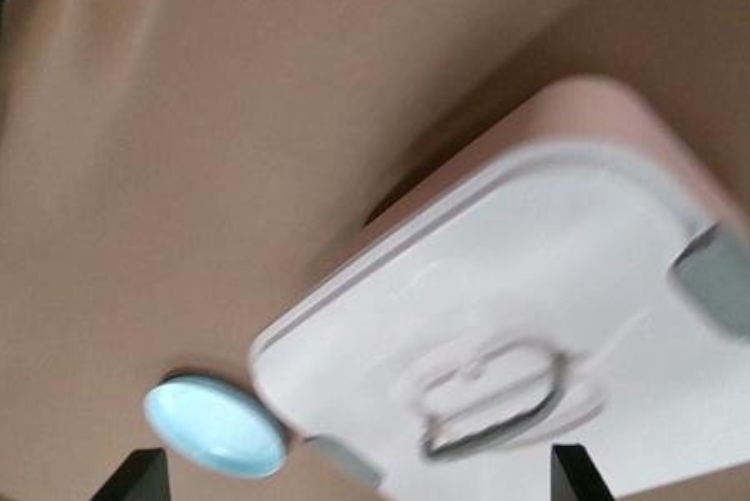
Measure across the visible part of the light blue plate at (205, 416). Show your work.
Actual size: about 18.1 cm
Edges: (151, 392), (283, 458)
Size in pixels = sqrt((283 - 151)^2 + (458 - 392)^2) = 148 px
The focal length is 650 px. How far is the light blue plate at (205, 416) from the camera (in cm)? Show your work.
Distance = focal length * actual size / size in pixels = 650 * 18.1 / 148 = 79.5 cm
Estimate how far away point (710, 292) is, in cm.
30.4
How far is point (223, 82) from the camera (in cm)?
50.1
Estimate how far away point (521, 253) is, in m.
0.327
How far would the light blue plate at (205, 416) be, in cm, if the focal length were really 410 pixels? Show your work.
Distance = focal length * actual size / size in pixels = 410 * 18.1 / 148 = 50.1 cm
